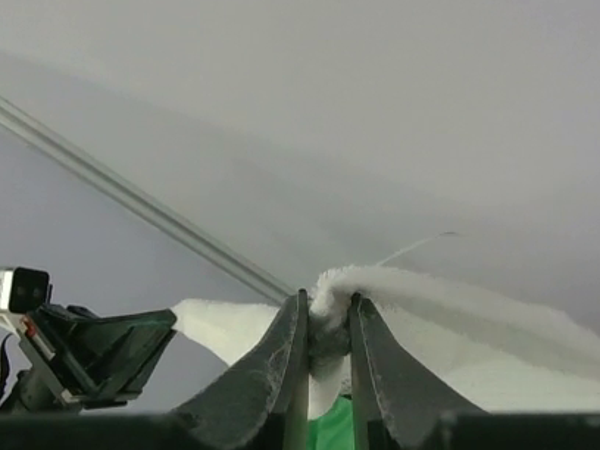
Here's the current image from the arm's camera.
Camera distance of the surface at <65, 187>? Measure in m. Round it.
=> I'd estimate 0.85 meters.
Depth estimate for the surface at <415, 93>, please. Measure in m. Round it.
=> It's 0.35 meters away.
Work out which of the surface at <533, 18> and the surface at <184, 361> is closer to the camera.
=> The surface at <533, 18> is nearer.
